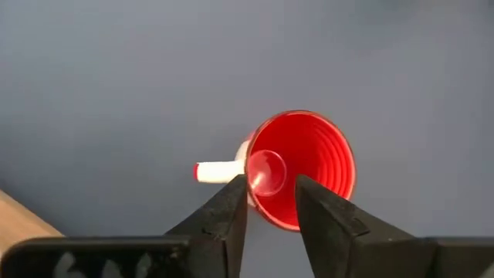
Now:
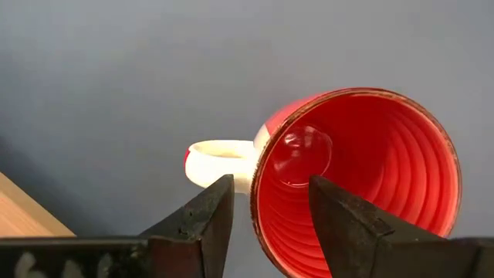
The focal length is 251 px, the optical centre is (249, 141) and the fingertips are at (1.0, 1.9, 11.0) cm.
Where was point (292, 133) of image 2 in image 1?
[257, 156]
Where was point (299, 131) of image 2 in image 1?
[259, 153]
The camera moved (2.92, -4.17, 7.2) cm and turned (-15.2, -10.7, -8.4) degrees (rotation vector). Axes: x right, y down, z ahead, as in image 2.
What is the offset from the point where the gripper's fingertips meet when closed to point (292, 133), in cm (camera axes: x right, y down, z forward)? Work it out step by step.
In image 1: (257, 156)
Lens distortion: small
Corrected for the turn = (257, 156) rotated by (15.2, 10.7, 8.4) degrees = (308, 93)
Parallax in y = 93 - 133 = -40 px
Pixels from centre = 93 - 141 = -48 px
Depth = (focal length * move down - pixels from centre * move ahead) / parallax = (251 * (-4.17) - (-48) * 7.2) / (-40) = (-1046.67 - (-345.6)) / (-40) = -701.07 / (-40) = 17.5 cm
Right of the camera = (x - centre x) * depth / focal length = (292 - 249) * 17.5 / 251 = 3.0 cm
Down from the camera = (y - centre y) * depth / focal length = (133 - 141) * 17.5 / 251 = -0.6 cm
From the fingertips = (right, down, depth) - fingertips = (3.0, -0.6, 17.5) - (1.0, 1.9, 11.0) = (2.0, -2.5, 6.5) cm
Between the fingers? no
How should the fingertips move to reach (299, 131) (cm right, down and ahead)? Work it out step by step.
In image 1: (259, 153)
Lens distortion: small
Corrected for the turn = (259, 153) rotated by (15.2, 10.7, 8.4) degrees = (311, 90)
Parallax in y = 90 - 131 = -41 px
Pixels from centre = 90 - 141 = -51 px
Depth = (focal length * move down - pixels from centre * move ahead) / parallax = (251 * (-4.17) - (-51) * 7.2) / (-41) = (-1046.67 - (-367.2)) / (-41) = -679.47 / (-41) = 16.6 cm
Right of the camera = (x - centre x) * depth / focal length = (299 - 249) * 16.6 / 251 = 3.3 cm
Down from the camera = (y - centre y) * depth / focal length = (131 - 141) * 16.6 / 251 = -0.7 cm
From the fingertips = (right, down, depth) - fingertips = (3.3, -0.7, 16.6) - (1.0, 1.9, 11.0) = (2.3, -2.6, 5.6) cm
Between the fingers? no
